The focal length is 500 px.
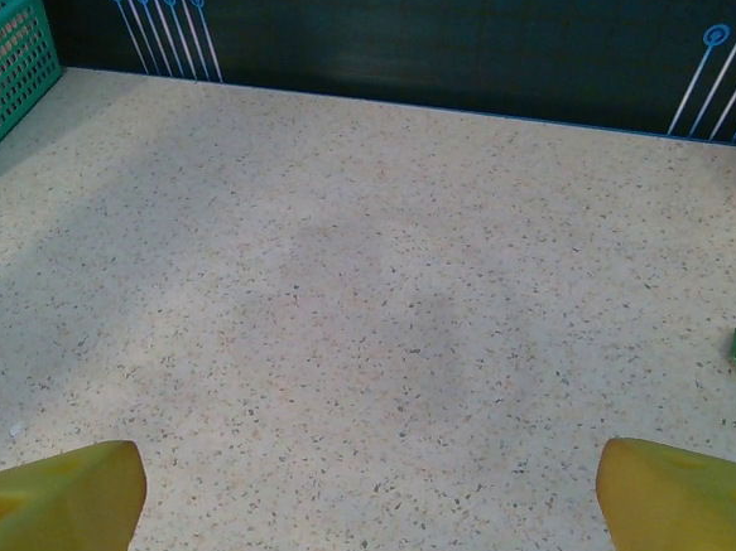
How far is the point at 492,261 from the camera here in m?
0.392

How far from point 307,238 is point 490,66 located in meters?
0.254

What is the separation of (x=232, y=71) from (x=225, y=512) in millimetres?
490

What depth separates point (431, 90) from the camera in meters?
0.527

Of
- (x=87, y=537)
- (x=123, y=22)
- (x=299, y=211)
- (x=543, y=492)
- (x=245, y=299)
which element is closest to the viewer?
(x=87, y=537)

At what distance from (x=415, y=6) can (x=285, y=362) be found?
35.2 centimetres

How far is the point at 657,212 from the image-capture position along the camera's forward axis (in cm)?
41.1

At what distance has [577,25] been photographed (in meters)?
0.436

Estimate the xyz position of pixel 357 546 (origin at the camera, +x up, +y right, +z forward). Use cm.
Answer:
(-15.4, -0.6, 27.5)

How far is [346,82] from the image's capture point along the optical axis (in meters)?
0.550

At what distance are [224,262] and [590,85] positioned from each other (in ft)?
1.237

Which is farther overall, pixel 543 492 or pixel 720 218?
pixel 720 218

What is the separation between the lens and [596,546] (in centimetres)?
26.7

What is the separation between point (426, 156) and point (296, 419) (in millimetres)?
276

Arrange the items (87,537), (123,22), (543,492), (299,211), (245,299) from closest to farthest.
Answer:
(87,537) < (543,492) < (245,299) < (299,211) < (123,22)

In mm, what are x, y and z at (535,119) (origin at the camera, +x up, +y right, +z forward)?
(162, 174, 514)

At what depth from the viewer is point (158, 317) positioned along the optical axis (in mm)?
382

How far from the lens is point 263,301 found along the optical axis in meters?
0.384

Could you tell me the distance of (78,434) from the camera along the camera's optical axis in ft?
1.075

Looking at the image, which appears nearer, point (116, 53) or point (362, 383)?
point (362, 383)

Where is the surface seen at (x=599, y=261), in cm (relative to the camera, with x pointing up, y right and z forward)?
(1.1, 17.9, 38.4)

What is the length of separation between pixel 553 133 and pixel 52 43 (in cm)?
59.1

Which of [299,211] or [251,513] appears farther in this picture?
[299,211]
